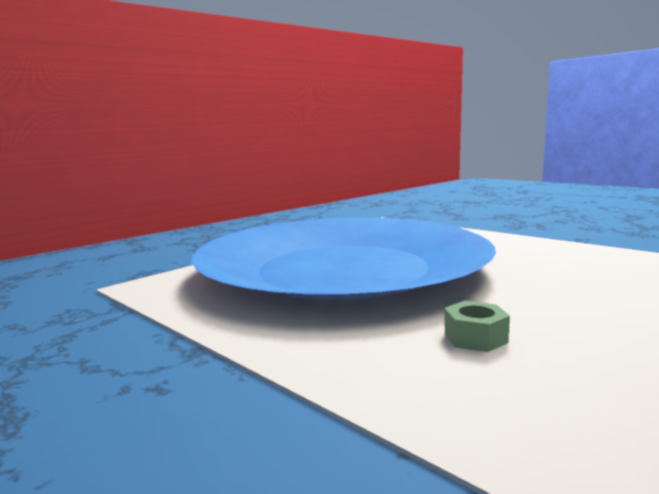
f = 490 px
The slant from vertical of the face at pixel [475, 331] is 0 degrees.
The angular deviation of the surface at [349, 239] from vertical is 72 degrees.
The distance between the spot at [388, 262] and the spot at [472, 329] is 17.1 centimetres.
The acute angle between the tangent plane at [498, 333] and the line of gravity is 0 degrees.
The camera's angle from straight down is 76 degrees.
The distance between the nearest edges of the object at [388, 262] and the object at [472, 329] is 2.2 centimetres.
